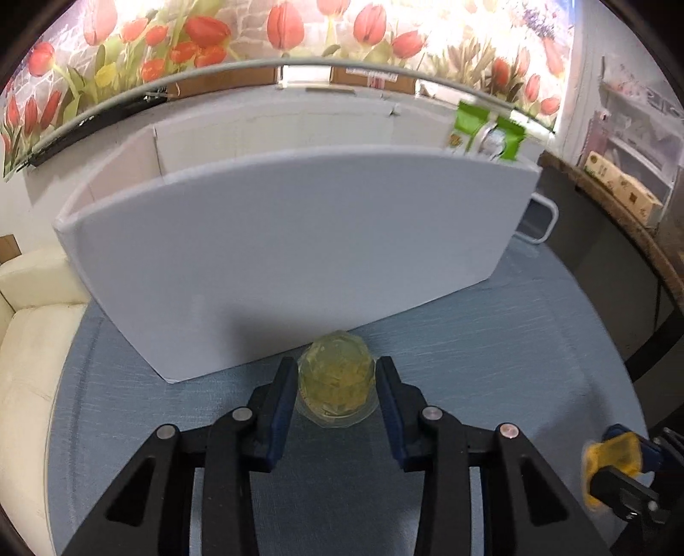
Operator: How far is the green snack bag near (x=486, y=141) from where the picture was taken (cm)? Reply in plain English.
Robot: In camera coordinates, the green snack bag near (x=486, y=141) has a depth of 16.3 centimeters.
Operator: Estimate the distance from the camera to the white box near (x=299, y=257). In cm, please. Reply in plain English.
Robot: The camera is separated from the white box near (x=299, y=257) by 10.9 centimeters.
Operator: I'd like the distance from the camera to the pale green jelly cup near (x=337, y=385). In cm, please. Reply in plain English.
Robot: From the lens, the pale green jelly cup near (x=337, y=385) is about 11.7 centimeters away.
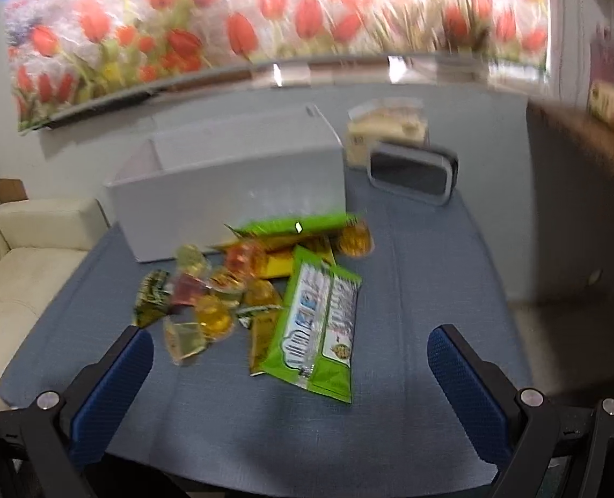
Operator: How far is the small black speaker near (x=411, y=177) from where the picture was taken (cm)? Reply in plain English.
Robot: In camera coordinates, the small black speaker near (x=411, y=177) has a depth of 46.5 centimeters.
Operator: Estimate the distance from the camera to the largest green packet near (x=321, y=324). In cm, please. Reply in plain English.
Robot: The camera is separated from the largest green packet near (x=321, y=324) by 28.2 centimeters.
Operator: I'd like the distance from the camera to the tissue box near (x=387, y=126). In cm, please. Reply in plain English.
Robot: From the lens, the tissue box near (x=387, y=126) is about 51.2 centimeters away.
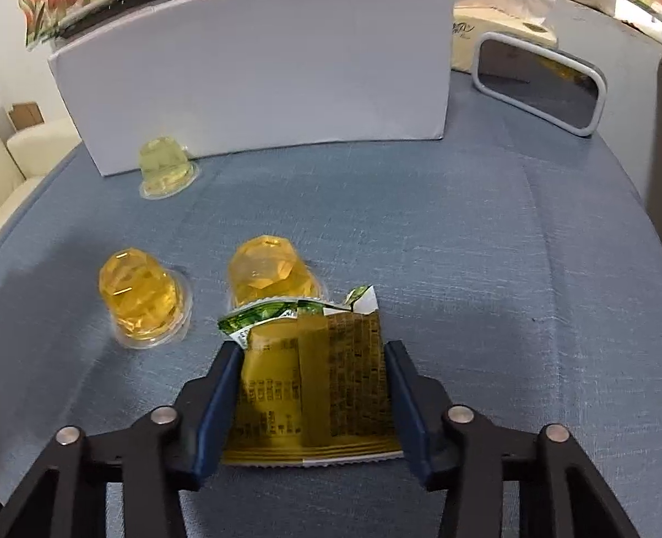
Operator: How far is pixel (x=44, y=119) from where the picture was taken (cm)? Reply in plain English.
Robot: In camera coordinates, pixel (x=44, y=119) has a depth of 74.3 centimeters.
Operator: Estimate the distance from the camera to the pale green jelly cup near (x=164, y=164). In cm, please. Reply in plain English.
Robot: The camera is separated from the pale green jelly cup near (x=164, y=164) by 19.9 centimeters.
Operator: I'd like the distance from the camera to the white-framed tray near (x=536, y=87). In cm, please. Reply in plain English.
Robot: From the lens, the white-framed tray near (x=536, y=87) is about 23.9 centimeters away.
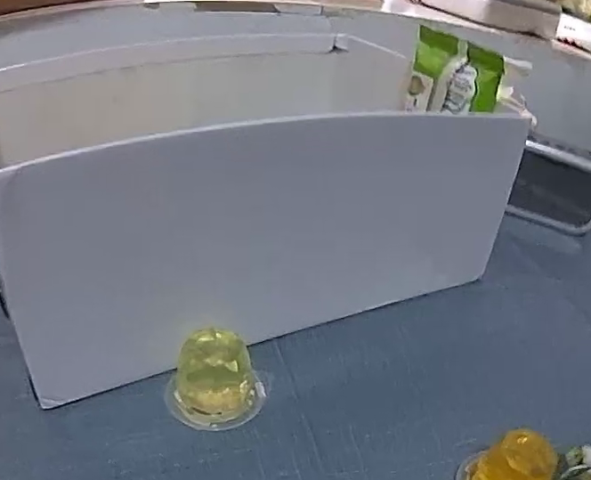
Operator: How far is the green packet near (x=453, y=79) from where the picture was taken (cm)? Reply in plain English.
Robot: In camera coordinates, the green packet near (x=453, y=79) has a depth of 32.7 centimeters.
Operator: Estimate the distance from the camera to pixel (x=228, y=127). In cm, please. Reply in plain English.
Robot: The camera is separated from pixel (x=228, y=127) by 20.8 centimeters.
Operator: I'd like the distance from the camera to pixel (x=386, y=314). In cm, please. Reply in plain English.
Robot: From the lens, pixel (x=386, y=314) is about 31.1 centimeters away.
